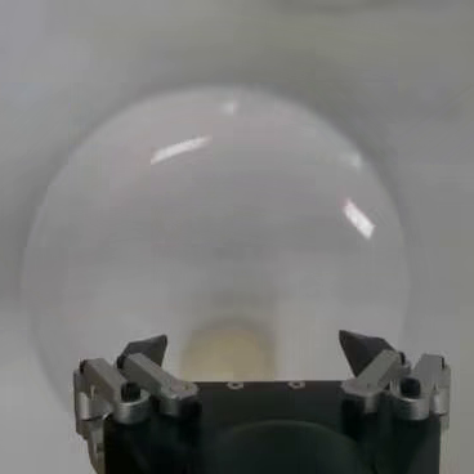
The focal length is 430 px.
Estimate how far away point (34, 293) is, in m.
0.319
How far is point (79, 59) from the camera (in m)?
0.340
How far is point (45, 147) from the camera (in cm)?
33.6
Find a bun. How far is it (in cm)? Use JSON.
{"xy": [229, 352], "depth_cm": 36.2}
